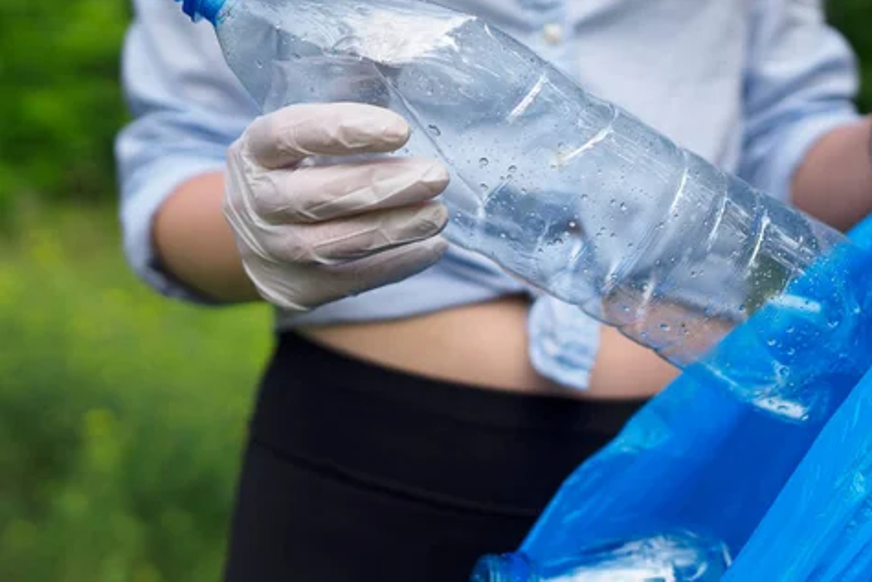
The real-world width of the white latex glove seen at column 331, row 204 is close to 8 centimeters.
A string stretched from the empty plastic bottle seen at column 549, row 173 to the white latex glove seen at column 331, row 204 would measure 9 centimeters.
